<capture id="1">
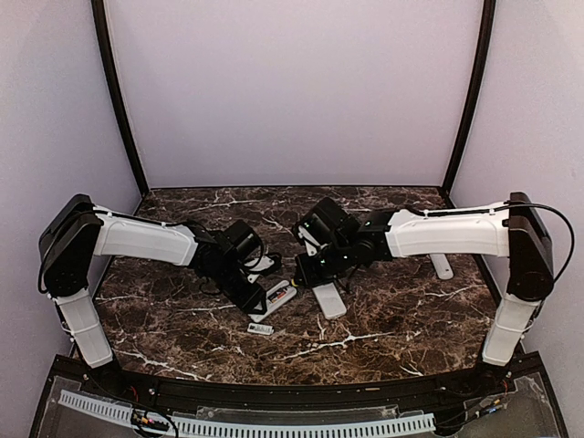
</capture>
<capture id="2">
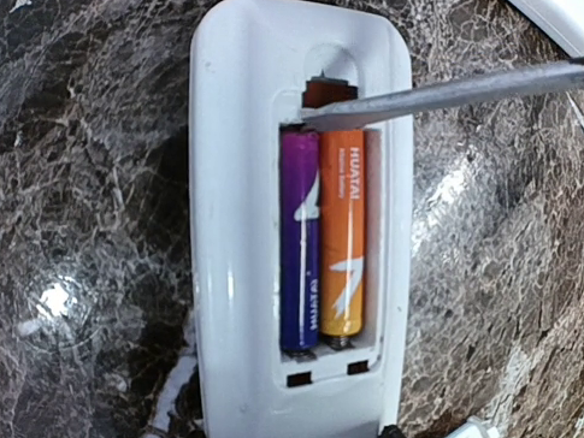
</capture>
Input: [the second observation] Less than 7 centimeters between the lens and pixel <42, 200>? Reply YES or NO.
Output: NO.
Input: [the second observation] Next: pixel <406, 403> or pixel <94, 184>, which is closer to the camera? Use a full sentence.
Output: Of pixel <94, 184> and pixel <406, 403>, the one nearer the lens is pixel <94, 184>.
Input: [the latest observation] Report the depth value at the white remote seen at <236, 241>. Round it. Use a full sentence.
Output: The distance from the camera to the white remote seen at <236, 241> is 7 centimeters.
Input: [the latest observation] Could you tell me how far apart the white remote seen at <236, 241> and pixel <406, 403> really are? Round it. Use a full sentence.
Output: The estimated distance from pixel <406, 403> to the white remote seen at <236, 241> is 8 centimeters.
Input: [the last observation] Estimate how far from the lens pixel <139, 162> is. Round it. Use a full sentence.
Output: Judging by eye, pixel <139, 162> is 9 centimeters from the camera.
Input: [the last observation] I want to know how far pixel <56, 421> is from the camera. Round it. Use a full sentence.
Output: Pixel <56, 421> sits 9 centimeters from the camera.
